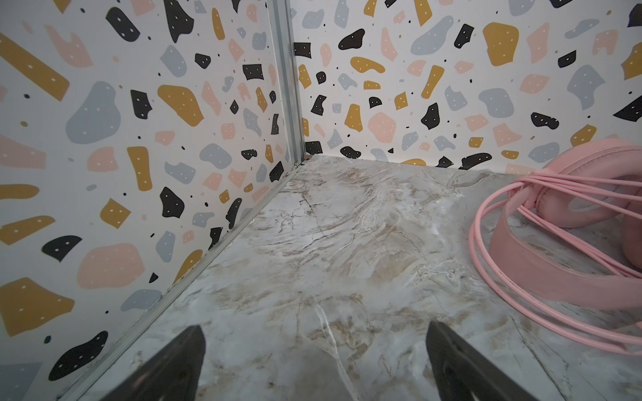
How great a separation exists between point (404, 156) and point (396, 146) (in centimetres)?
2.8

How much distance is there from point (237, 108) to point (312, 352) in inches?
14.45

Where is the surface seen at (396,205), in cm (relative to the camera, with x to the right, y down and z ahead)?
(12.4, -0.7, 35.2)

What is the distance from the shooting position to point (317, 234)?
0.32m

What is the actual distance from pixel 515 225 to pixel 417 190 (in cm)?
13.2

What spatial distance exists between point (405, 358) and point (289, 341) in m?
0.10

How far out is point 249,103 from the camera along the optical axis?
417 millimetres

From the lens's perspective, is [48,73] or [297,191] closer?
[48,73]

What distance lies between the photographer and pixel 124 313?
275 millimetres

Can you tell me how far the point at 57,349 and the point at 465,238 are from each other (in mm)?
462

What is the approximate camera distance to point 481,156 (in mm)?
434

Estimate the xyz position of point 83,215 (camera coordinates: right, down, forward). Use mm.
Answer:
(-238, 4, 230)

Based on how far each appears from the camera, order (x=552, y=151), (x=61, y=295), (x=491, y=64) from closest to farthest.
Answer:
(x=61, y=295), (x=491, y=64), (x=552, y=151)

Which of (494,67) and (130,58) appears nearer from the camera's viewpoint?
(130,58)

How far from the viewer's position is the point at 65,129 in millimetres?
211

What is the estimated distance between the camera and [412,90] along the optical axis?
421 millimetres

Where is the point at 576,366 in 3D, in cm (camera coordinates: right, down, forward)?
(20.1, 11.2, 17.3)

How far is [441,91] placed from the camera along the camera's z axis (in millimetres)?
405

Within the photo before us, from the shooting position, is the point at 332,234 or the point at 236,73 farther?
the point at 236,73

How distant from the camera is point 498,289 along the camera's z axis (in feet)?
0.72

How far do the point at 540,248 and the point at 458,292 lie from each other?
0.13 m

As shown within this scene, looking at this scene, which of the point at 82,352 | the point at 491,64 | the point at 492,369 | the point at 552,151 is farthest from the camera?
the point at 552,151

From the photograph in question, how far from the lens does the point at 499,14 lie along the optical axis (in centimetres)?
33.2
